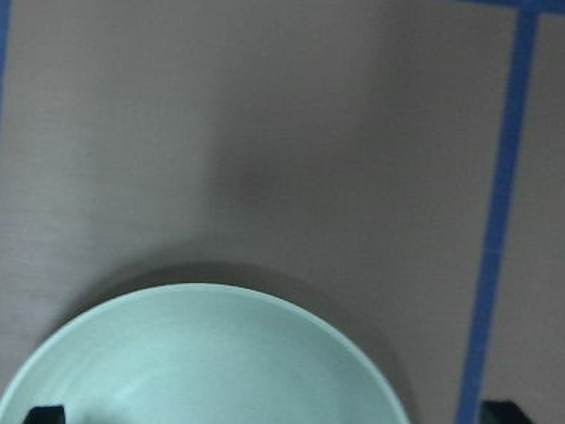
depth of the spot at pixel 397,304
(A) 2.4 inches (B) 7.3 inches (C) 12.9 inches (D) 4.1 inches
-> (C)
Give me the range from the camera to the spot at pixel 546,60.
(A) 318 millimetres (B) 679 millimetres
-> (A)
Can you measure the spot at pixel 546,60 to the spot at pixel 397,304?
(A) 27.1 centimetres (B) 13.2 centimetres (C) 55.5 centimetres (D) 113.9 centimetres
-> (B)
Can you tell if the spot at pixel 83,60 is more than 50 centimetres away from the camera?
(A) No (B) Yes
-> (A)
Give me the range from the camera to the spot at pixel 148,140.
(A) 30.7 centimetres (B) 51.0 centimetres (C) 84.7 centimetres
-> (A)
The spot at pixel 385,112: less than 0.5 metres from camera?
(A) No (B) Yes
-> (B)
